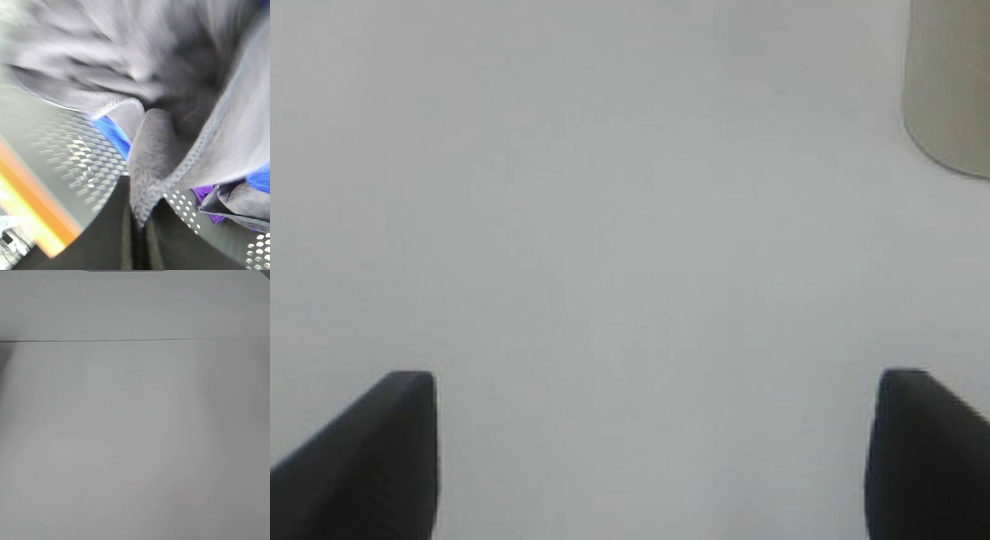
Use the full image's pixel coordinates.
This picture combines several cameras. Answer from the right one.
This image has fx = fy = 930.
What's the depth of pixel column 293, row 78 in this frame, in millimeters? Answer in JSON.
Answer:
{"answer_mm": 402}
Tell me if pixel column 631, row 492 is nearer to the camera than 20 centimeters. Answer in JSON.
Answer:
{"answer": false}
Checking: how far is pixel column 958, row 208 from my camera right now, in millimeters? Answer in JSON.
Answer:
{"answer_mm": 385}
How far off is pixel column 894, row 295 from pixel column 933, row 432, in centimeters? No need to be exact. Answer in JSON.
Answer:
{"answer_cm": 28}
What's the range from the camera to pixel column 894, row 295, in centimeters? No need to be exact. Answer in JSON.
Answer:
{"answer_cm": 37}
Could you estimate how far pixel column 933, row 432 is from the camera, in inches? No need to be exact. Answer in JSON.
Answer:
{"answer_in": 4}
